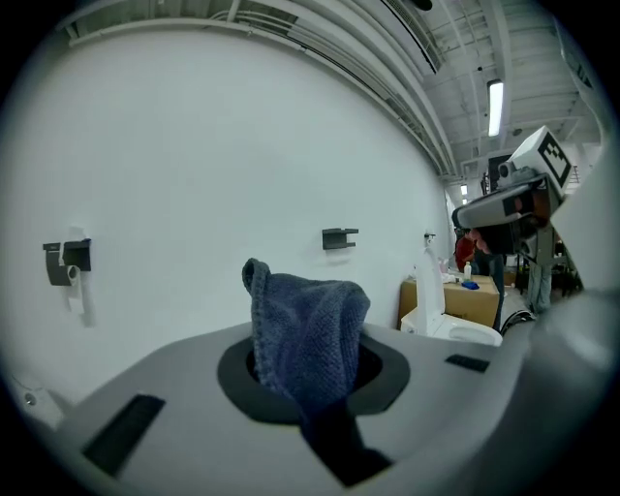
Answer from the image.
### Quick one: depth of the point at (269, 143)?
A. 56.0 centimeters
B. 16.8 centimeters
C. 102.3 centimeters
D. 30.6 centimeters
A.

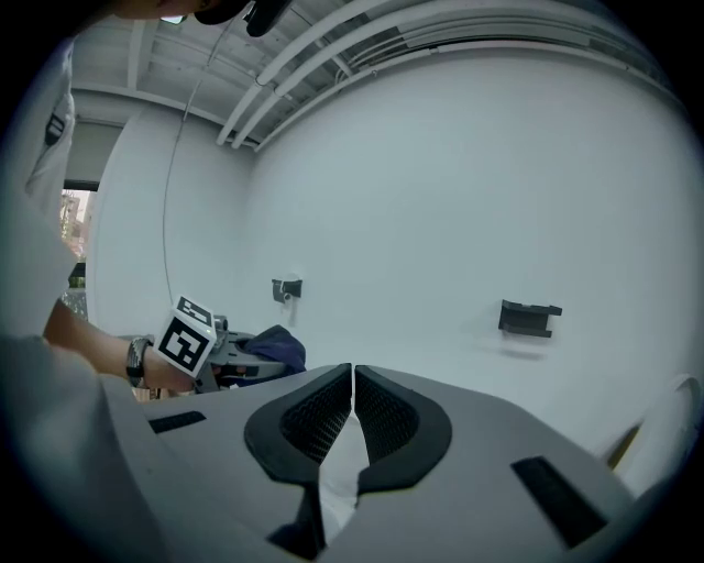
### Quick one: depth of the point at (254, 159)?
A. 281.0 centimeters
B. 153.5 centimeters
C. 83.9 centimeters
B.

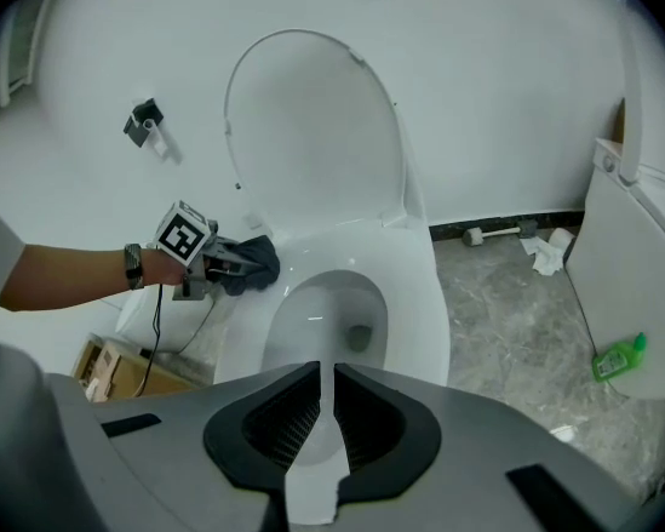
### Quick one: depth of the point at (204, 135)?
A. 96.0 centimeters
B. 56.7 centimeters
B.

